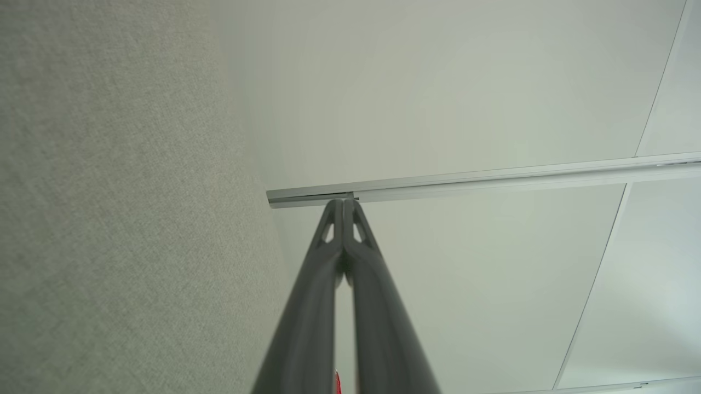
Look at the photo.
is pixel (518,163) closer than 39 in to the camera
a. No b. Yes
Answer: b
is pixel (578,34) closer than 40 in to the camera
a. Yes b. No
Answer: a
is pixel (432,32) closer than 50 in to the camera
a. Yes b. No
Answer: a
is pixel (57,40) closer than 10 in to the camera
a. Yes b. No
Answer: a
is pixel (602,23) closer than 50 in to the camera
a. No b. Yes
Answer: b
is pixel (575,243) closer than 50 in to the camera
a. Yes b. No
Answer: a
